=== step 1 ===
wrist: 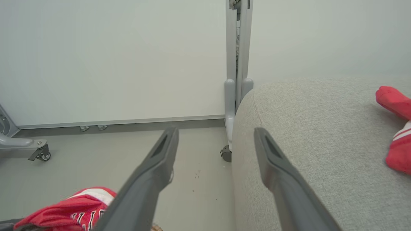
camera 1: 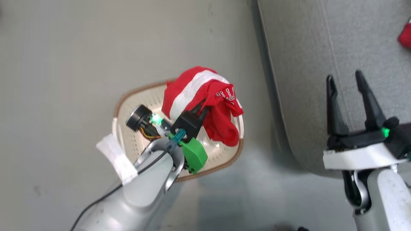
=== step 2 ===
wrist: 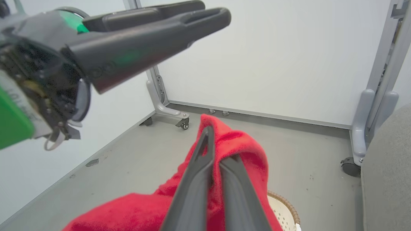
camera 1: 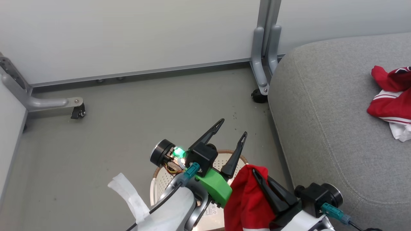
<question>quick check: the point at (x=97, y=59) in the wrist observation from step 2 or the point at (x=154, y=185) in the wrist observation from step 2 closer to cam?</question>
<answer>the point at (x=97, y=59) in the wrist observation from step 2</answer>
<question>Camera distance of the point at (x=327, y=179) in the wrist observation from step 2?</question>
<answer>61.9 cm</answer>
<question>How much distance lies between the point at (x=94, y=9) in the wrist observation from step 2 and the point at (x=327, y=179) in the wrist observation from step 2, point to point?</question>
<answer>102.5 cm</answer>
